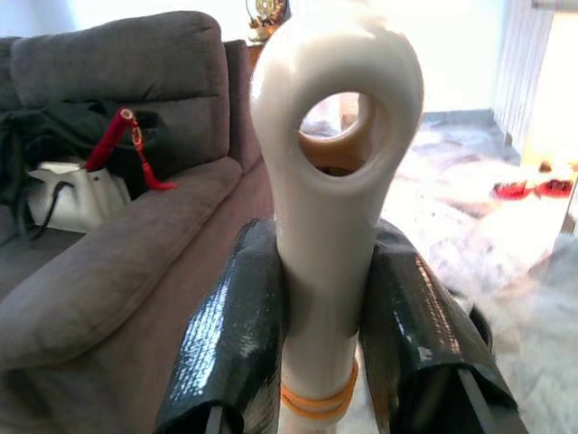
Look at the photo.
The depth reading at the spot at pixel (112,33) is 922 millimeters.
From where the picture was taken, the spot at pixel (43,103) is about 1065 millimeters away.
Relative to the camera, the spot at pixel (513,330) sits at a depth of 1020 millimeters.
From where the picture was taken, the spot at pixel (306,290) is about 76 millimeters away.
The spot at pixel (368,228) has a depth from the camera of 69 millimeters.
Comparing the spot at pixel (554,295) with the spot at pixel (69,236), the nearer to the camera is the spot at pixel (69,236).
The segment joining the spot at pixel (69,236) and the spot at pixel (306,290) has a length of 986 millimeters.
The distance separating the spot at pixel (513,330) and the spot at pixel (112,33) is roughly 1319 millimeters.
